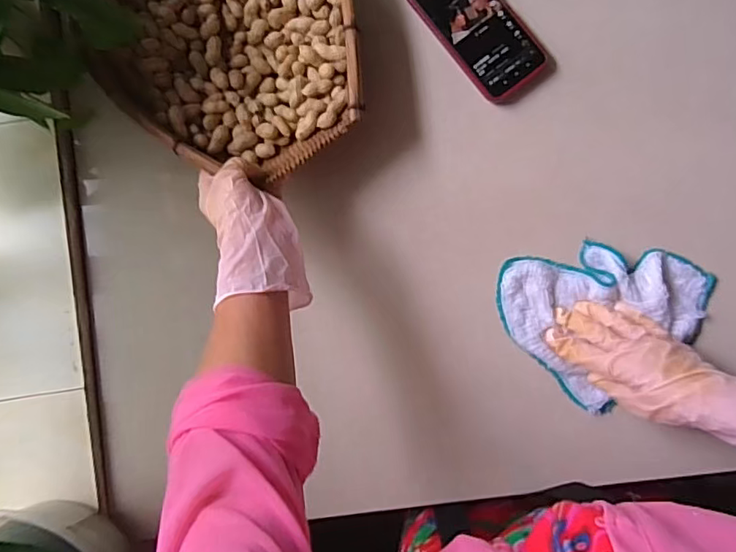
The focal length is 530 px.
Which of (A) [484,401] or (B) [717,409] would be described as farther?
(A) [484,401]

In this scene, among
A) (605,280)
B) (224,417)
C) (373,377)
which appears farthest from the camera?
(373,377)

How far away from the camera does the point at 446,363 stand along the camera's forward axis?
0.589 metres

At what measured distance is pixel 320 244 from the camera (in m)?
0.582

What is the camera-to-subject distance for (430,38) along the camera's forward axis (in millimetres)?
561

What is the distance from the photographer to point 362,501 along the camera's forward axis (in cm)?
58.8

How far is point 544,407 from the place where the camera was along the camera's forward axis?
1.887 feet

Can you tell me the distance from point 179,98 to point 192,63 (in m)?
0.046

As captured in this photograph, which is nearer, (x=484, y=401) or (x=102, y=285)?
(x=484, y=401)

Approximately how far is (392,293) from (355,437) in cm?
16.1

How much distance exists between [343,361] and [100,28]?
402mm

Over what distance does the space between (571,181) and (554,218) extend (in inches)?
1.83

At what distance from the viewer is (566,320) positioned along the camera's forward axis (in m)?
0.553

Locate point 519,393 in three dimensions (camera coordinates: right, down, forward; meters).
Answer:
(0.162, 0.124, 0.579)

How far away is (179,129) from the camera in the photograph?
53.3 cm

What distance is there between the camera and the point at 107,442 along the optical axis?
61.1 centimetres

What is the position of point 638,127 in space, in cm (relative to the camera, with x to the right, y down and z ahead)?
(30.1, -16.6, 57.3)

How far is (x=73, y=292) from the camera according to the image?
1.938 ft

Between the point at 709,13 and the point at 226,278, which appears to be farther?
the point at 709,13

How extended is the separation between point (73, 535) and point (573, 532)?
444 mm

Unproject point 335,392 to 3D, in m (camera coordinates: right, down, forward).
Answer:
(-0.035, 0.127, 0.605)

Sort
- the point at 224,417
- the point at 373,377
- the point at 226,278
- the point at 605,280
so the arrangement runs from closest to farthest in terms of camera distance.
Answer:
the point at 224,417, the point at 226,278, the point at 605,280, the point at 373,377

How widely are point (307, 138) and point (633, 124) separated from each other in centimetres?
36.1
